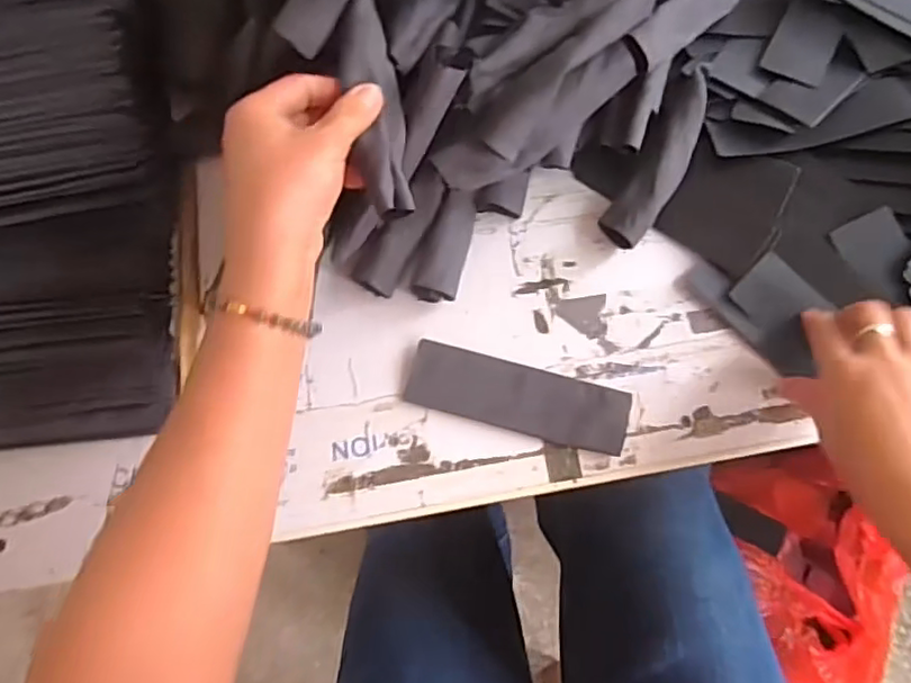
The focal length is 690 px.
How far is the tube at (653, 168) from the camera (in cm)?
49.7
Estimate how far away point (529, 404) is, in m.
0.463
